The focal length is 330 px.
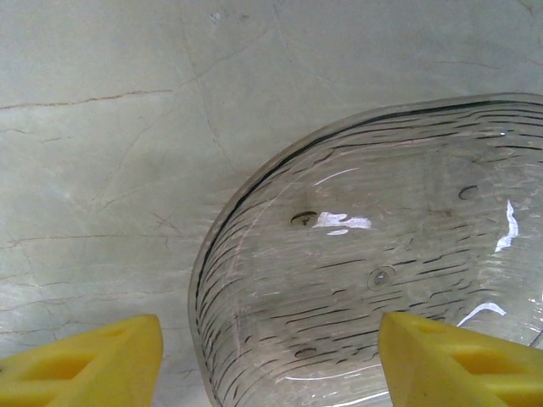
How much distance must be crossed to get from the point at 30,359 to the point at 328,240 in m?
0.088

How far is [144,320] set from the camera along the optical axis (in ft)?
0.274

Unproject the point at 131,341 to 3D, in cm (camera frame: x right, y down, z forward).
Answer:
(-3.1, 3.1, 7.5)

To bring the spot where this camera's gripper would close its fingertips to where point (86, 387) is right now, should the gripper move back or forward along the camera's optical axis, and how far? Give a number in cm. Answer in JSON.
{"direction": "back", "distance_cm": 3.6}

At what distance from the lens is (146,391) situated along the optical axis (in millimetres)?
84

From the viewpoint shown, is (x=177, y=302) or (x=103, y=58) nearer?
(x=103, y=58)

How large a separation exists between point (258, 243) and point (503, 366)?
7.0 centimetres

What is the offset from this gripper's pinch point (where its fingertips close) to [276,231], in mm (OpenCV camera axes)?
(2, -26, 18)

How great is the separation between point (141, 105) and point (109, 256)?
48 millimetres

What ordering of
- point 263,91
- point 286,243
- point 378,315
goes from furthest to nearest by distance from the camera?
point 378,315 → point 286,243 → point 263,91

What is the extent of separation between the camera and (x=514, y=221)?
135 mm

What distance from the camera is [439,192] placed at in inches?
4.67

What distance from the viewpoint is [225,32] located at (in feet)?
0.268

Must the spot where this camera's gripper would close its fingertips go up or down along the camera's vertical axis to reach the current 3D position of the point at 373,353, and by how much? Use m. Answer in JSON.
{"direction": "down", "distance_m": 0.033}

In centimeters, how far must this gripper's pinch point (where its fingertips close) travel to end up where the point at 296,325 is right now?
4.4

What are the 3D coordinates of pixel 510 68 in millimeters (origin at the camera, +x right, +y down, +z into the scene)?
(76, -43, 103)

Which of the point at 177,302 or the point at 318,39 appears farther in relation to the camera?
the point at 177,302

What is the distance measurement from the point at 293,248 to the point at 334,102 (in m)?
0.050

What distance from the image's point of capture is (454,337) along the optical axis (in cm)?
7.3

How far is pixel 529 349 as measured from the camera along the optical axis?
0.067 metres

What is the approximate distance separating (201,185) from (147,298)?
4.5cm

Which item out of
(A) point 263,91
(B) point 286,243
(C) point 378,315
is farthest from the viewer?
(C) point 378,315

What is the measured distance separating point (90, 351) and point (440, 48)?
119 mm

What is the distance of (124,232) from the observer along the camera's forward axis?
99mm

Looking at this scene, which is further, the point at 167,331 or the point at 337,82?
the point at 167,331

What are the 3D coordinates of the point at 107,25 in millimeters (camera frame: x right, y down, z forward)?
(-37, -41, 76)

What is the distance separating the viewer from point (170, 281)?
11.1 cm
